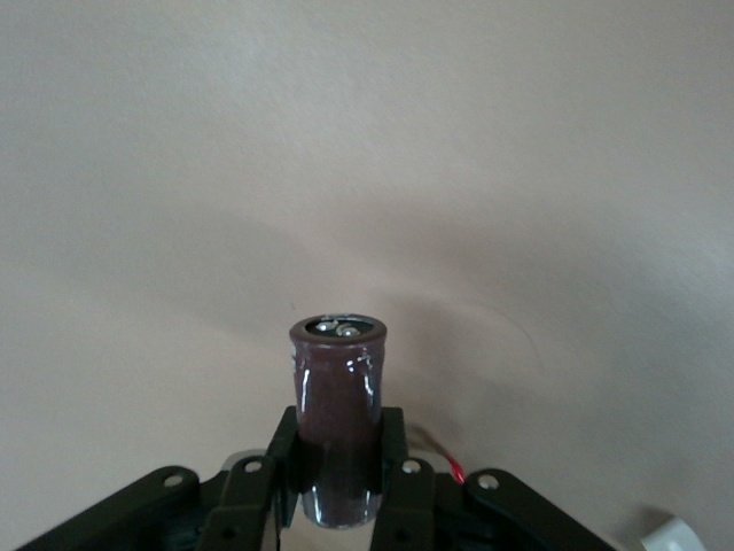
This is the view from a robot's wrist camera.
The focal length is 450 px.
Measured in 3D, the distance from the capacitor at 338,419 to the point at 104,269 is 19 centimetres.
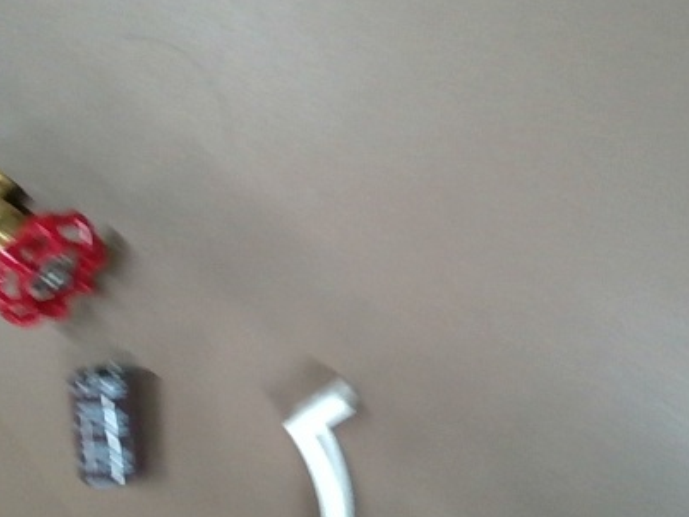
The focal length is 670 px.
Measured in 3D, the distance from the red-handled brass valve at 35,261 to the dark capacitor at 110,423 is 7 centimetres.
